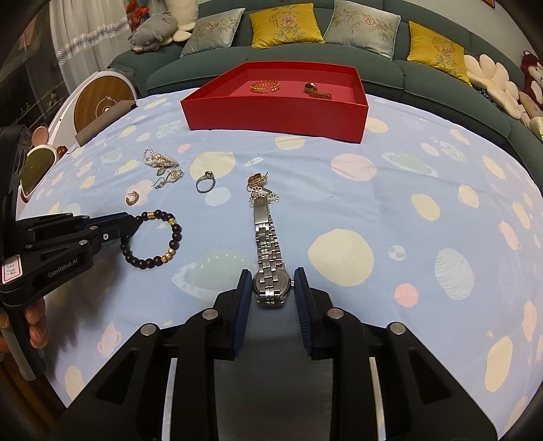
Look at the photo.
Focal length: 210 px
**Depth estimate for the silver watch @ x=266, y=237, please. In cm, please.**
15.1 centimetres

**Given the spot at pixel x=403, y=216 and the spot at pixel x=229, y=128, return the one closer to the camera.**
The spot at pixel x=403, y=216

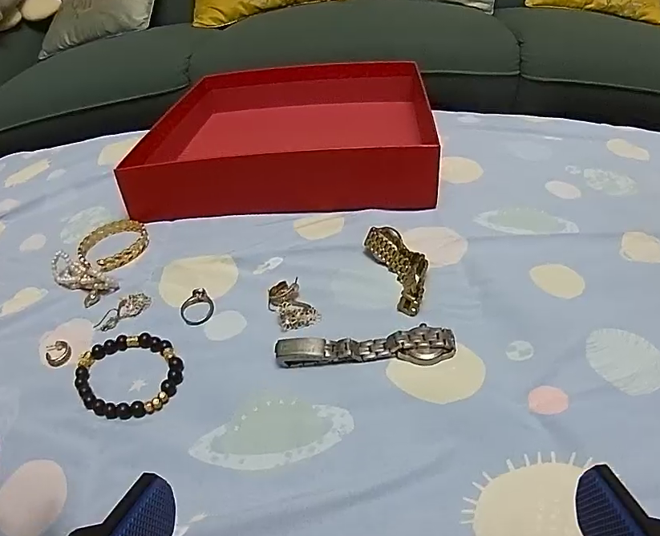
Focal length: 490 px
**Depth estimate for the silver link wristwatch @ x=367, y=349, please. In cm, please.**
24.6 centimetres

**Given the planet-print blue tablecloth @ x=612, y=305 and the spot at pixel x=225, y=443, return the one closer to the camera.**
The spot at pixel x=225, y=443

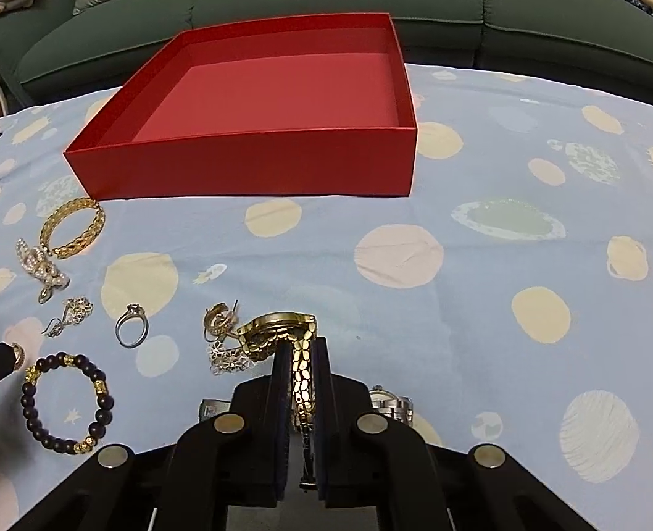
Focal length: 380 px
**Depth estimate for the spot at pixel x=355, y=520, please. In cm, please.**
12.5 centimetres

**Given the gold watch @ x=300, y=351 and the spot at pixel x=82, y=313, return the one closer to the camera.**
The gold watch @ x=300, y=351

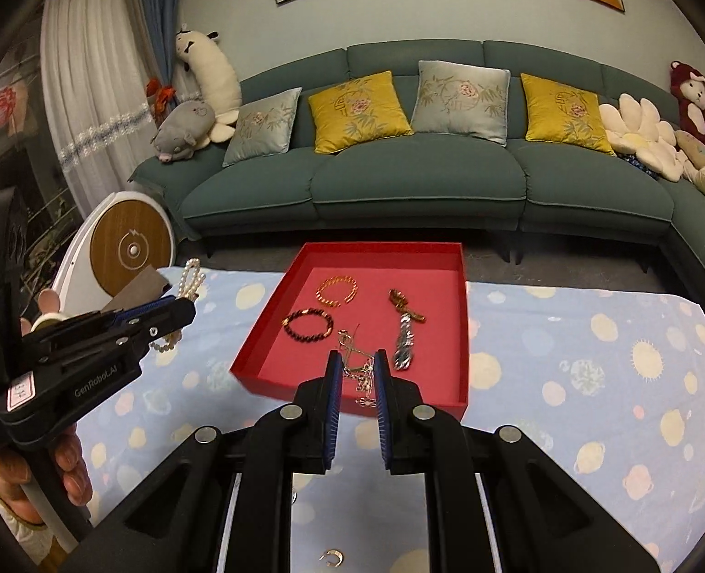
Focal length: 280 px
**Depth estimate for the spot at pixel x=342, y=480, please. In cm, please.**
21.6 centimetres

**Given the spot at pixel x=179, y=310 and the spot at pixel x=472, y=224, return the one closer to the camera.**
The spot at pixel x=179, y=310

